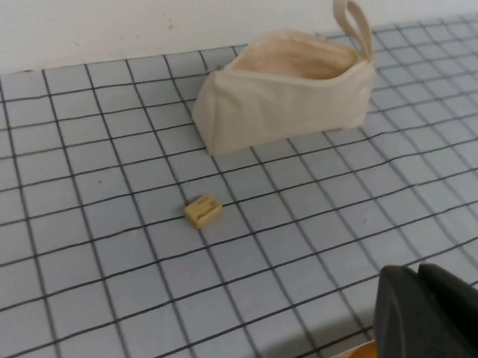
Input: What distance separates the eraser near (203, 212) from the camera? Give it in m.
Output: 0.45 m
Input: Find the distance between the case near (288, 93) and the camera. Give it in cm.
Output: 46 cm
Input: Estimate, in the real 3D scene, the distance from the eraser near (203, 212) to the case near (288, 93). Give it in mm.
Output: 149 mm
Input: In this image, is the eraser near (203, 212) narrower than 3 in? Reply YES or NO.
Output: YES
